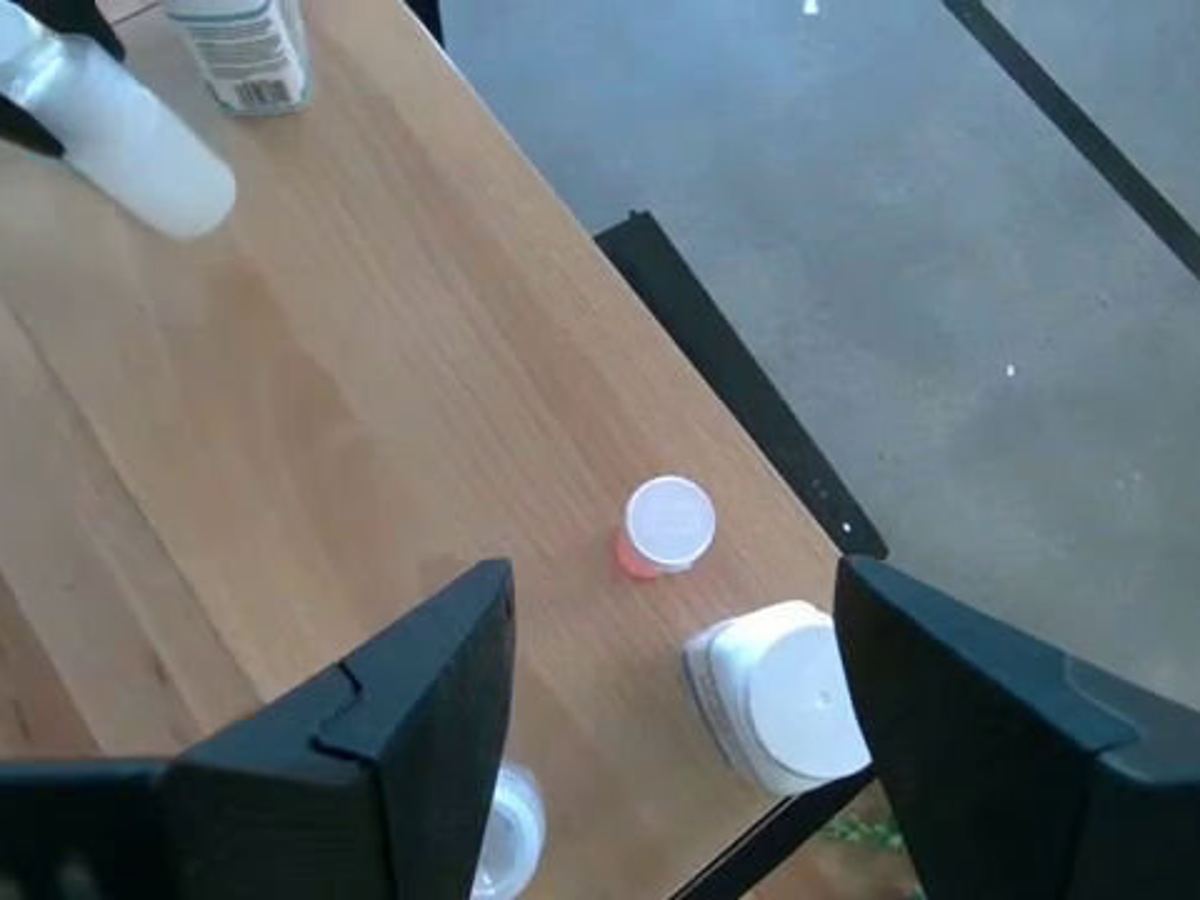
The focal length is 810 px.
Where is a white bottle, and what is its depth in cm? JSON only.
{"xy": [136, 151], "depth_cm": 24.8}
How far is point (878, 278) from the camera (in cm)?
142.9
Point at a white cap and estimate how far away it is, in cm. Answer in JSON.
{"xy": [671, 521], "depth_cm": 23.8}
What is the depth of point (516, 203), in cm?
32.8
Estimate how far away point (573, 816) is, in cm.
27.3
